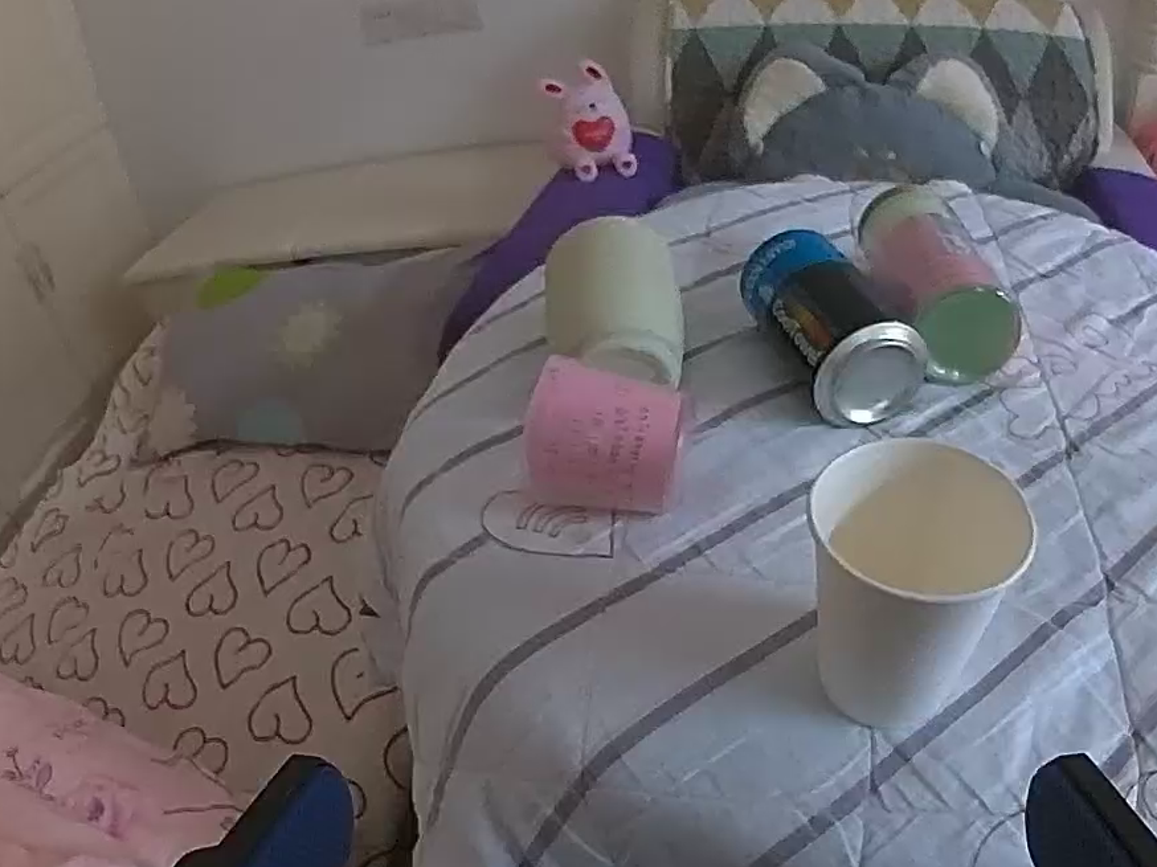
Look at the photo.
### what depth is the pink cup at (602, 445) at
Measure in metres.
0.35 m

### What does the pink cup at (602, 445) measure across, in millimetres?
68 mm

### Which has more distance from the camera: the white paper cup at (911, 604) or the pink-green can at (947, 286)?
The pink-green can

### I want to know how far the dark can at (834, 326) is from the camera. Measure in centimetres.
38 cm

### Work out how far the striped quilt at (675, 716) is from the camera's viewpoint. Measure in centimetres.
30 cm

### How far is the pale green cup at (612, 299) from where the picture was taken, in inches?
16 in

